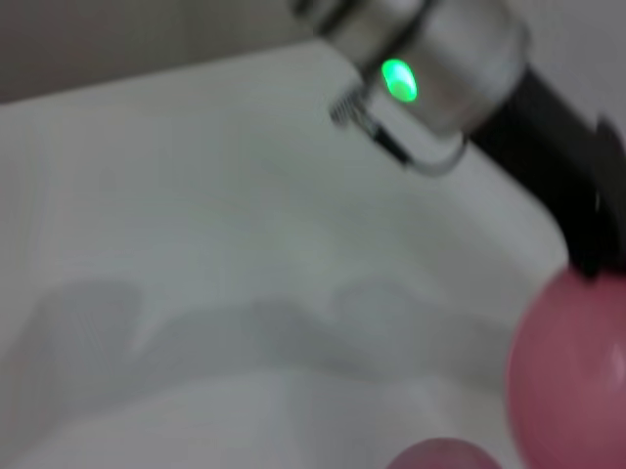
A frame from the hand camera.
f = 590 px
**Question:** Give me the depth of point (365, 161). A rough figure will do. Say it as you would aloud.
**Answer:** Six hundred twenty-six millimetres.

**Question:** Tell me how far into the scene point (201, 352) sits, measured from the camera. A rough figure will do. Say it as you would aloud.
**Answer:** Four hundred fifty-six millimetres.

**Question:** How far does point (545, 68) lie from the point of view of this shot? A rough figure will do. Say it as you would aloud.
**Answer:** Five hundred fifty-three millimetres.

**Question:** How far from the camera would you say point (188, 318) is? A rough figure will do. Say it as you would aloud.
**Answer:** Four hundred seventy-nine millimetres.

